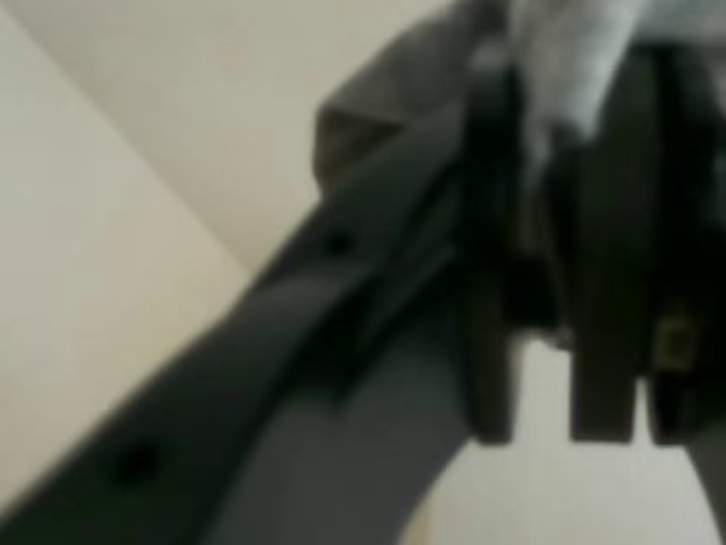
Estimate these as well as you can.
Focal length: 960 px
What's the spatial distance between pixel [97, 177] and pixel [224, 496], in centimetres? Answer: 67.4
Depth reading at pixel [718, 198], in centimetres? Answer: 8.8
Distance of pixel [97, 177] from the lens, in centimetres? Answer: 71.4
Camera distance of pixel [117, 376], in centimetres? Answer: 71.7
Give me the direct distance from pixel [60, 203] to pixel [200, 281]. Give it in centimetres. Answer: 13.5
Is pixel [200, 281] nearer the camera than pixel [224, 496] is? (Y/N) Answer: N.
